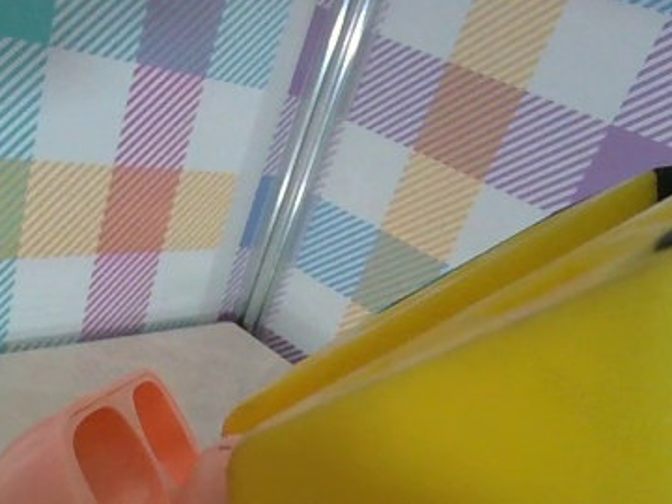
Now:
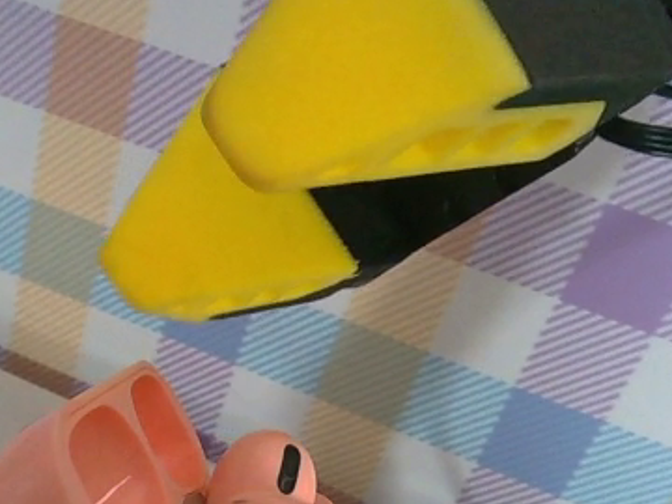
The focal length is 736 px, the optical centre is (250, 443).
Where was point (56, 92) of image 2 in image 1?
[428, 133]
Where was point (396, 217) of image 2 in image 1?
moved
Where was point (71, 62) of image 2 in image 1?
[449, 106]
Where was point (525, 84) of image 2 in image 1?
moved
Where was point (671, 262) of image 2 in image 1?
out of view
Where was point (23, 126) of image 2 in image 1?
[388, 161]
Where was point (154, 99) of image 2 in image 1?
[524, 147]
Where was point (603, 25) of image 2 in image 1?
moved
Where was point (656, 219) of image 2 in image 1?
out of view
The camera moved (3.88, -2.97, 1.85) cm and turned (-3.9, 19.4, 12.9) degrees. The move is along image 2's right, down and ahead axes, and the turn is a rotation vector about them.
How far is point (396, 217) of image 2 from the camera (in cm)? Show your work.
In image 1: it moved, so can't triangulate
Estimated depth ≈ 18.5 cm
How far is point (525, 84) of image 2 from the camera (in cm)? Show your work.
In image 1: it moved, so can't triangulate
Estimated depth ≈ 9.1 cm
